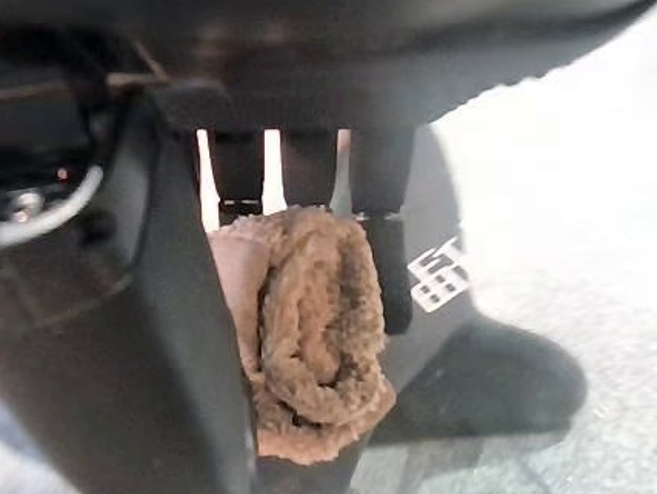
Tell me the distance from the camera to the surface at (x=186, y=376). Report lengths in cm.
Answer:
around 6.9 centimeters
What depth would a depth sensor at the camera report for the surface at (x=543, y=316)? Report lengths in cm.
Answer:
around 56.0 centimeters
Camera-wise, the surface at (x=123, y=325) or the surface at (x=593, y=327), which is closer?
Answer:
the surface at (x=123, y=325)
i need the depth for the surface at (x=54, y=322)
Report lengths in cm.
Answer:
around 5.6 centimeters
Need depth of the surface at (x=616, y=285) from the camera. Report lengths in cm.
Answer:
around 54.6 centimeters
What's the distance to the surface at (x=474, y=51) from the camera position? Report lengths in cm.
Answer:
around 5.8 centimeters
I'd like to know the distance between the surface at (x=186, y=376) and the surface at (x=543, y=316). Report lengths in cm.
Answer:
around 55.7 centimeters
